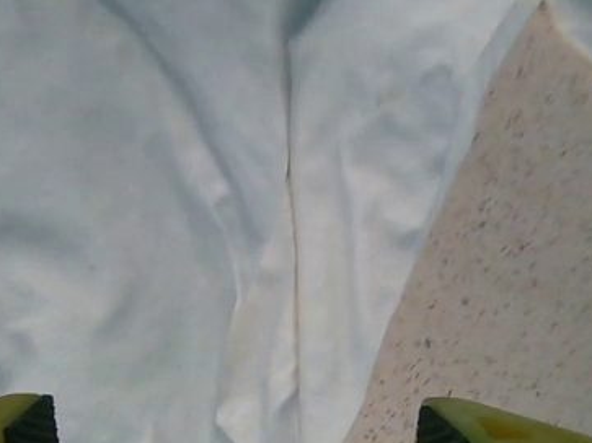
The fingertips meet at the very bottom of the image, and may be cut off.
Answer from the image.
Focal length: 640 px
With respect to the gripper tips, the lateral displacement of the wrinkled white t-shirt at <191, 132> is 15 millimeters to the left.
